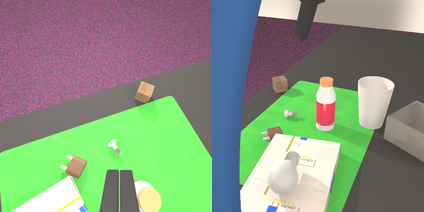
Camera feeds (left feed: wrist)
- Find the distance between the block at (144, 92) and the spot at (21, 76).
- The actual distance between the block at (144, 92) and the spot at (21, 76) is close to 1421mm.
- Find the distance between the spot at (127, 1) and the bottle at (147, 197).
- The actual distance between the spot at (127, 1) and the bottle at (147, 197) is close to 2504mm.
- Find the distance between the bolt at (114, 146) and the plug at (74, 166).
- The actual distance between the bolt at (114, 146) and the plug at (74, 166) is close to 94mm.
- Find the distance between the spot at (188, 201) and the spot at (55, 56).
- The actual distance between the spot at (188, 201) and the spot at (55, 56) is close to 1622mm.
